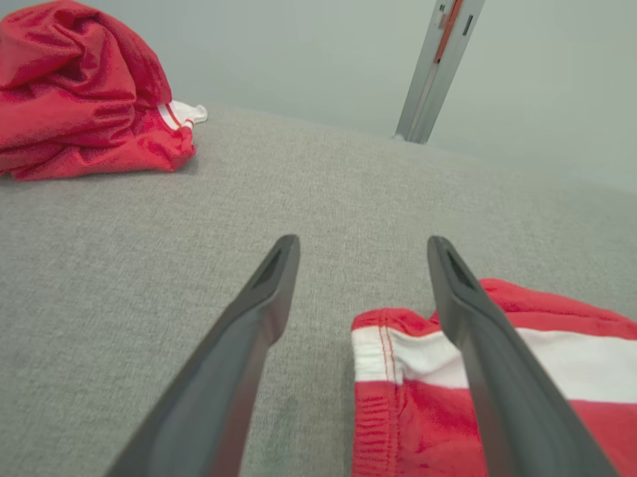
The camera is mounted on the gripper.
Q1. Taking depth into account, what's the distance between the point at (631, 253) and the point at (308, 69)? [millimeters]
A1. 611

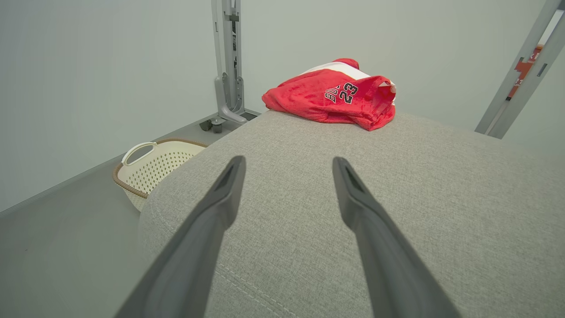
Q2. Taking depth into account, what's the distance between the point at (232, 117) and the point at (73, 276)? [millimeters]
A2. 756

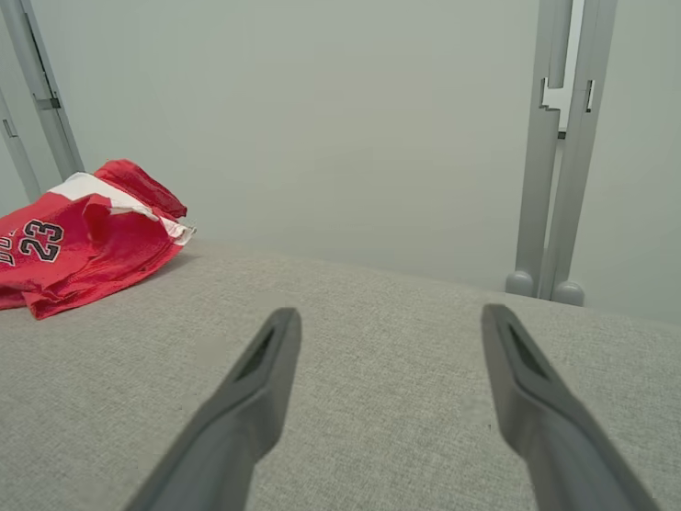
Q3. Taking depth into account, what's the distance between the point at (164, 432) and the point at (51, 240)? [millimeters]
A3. 283

